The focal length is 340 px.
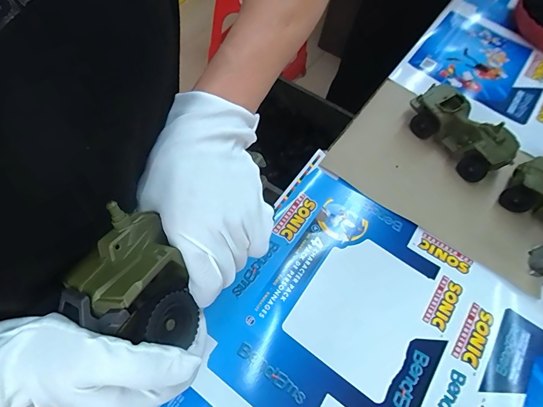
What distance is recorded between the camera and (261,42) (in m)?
0.25

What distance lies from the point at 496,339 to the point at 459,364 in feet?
0.23

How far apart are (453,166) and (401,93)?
0.18m

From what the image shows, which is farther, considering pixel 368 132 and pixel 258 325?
pixel 368 132

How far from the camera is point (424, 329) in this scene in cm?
48.6

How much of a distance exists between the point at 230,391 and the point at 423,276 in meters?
0.32

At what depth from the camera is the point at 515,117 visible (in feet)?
2.35

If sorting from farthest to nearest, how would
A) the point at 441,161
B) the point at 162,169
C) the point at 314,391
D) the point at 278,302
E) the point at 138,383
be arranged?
the point at 441,161, the point at 278,302, the point at 314,391, the point at 162,169, the point at 138,383

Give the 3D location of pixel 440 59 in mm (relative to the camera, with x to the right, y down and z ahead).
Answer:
(360, -312, 762)

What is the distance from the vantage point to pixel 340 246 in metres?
0.53

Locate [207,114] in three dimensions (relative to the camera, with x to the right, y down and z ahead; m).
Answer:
(-0.044, -0.060, 0.225)

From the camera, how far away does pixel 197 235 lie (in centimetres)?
20.6

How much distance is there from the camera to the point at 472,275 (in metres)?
0.53

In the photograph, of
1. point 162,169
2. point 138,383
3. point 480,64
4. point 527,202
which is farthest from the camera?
point 480,64

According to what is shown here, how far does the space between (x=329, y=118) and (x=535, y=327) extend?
832 mm

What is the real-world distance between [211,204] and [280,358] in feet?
1.00

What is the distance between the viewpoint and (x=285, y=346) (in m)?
0.45

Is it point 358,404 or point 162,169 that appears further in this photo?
point 358,404

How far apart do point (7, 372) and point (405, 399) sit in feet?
1.44

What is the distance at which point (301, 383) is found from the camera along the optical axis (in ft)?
1.41

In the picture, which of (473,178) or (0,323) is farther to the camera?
(473,178)

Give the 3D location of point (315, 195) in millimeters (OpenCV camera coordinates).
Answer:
(70, -13, 569)

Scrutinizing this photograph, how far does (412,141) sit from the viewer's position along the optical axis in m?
0.66
